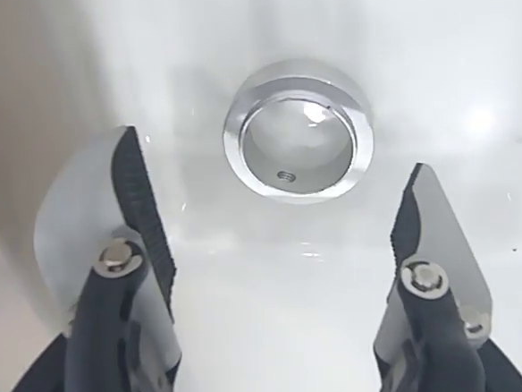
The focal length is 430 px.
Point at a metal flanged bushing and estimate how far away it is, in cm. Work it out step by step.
Position in the image: (299, 124)
Edges: (223, 132), (372, 132)
Apparent size = 372 - 223 = 149 px
Physical size ~ 4.6 cm
Depth = focal length * physical size / apparent size = 430 * 4.6 / 149 = 13.3 cm
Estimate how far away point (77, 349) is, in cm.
7.2
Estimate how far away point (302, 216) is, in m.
0.169
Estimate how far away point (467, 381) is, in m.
0.071
